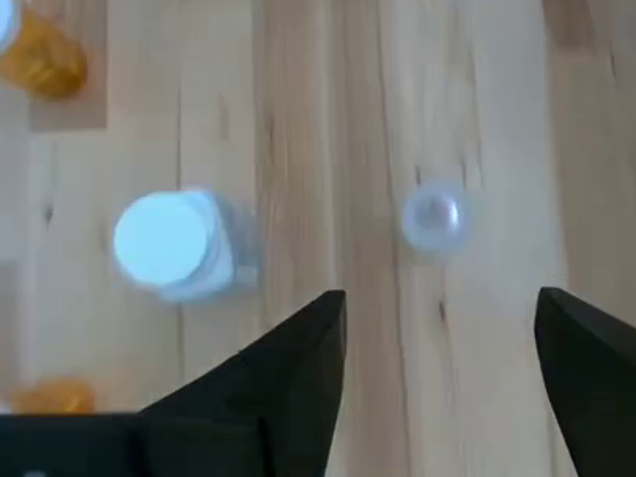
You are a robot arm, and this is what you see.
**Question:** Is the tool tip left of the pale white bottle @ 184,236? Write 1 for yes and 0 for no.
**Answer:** 0

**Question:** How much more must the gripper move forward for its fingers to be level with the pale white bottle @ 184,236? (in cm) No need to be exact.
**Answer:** 10

